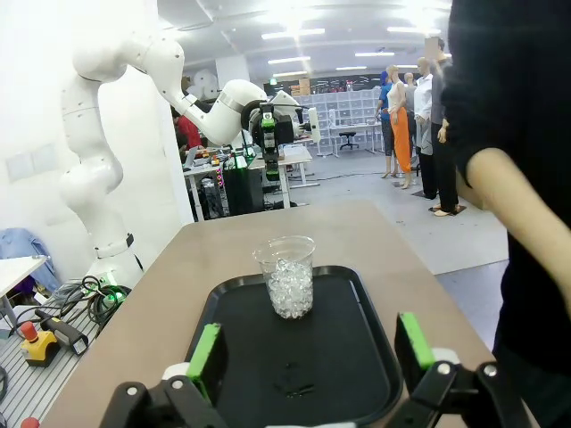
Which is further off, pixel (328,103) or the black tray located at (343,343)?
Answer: Pixel (328,103) is deeper.
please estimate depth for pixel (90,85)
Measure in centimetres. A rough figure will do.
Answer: The camera is 68 cm from pixel (90,85).
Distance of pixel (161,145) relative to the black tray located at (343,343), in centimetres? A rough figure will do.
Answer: Close to 168 cm.
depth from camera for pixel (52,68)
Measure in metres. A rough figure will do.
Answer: Roughly 1.59 m.
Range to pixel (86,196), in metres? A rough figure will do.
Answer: I'd say 0.71 m.
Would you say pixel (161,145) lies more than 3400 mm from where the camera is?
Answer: Nope.
